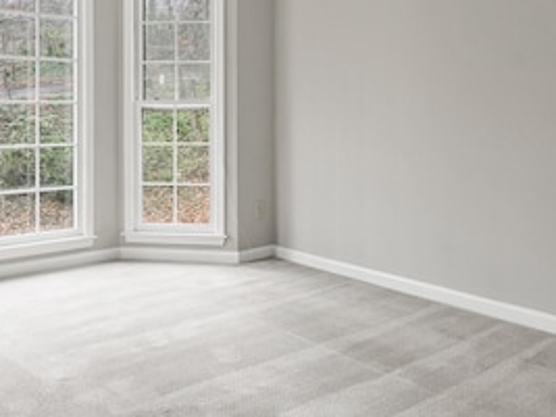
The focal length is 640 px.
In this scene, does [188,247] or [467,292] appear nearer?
[467,292]

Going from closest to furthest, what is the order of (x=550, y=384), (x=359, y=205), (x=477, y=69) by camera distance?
(x=550, y=384) < (x=477, y=69) < (x=359, y=205)

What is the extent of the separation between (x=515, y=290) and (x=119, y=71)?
10.1 feet

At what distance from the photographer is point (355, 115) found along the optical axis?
4.54 metres

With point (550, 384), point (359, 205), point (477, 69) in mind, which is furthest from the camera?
point (359, 205)

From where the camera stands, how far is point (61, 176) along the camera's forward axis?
4649 millimetres

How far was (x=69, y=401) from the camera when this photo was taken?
2.68 meters

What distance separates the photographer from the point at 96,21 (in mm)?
4594

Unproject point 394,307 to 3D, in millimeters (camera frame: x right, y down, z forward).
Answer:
(672, 563, 4072)

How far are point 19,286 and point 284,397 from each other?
7.39 ft

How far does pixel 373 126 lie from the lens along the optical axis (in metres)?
4.43

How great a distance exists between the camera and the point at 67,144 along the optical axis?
464cm

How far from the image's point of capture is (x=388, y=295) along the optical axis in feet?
14.2

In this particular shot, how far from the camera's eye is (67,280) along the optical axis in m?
4.39

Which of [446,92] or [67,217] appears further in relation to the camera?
[67,217]

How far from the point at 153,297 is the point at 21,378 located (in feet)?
4.25

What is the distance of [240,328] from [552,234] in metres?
1.73

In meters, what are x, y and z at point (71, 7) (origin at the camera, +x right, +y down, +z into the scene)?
(-1.56, -1.51, 4.52)

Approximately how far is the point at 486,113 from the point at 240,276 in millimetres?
1990

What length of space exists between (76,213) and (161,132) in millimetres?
901

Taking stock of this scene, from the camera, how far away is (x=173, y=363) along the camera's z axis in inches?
123

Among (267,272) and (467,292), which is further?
(267,272)

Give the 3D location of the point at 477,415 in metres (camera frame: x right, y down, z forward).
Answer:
(0.76, 0.78, 2.75)
